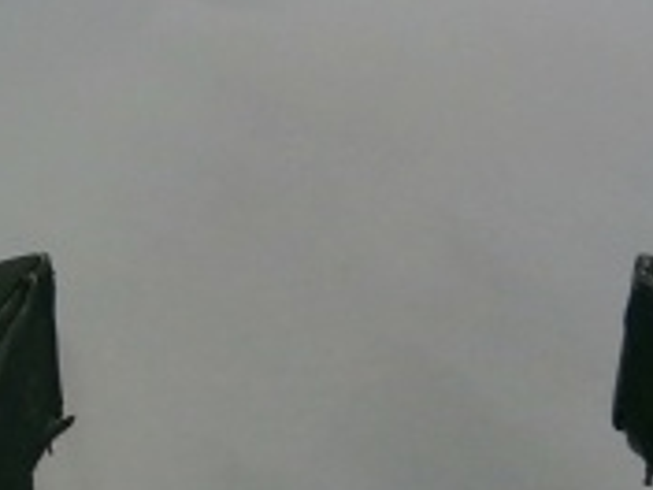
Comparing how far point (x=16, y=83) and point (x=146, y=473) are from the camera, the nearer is point (x=146, y=473).
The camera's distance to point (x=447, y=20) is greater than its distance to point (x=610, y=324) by 0.05 m.
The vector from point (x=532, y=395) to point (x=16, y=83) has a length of 0.16 m.
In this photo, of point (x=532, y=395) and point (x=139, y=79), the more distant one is point (x=139, y=79).
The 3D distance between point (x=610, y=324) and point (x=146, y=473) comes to 0.11 m.
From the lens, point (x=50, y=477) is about 0.17 m away.
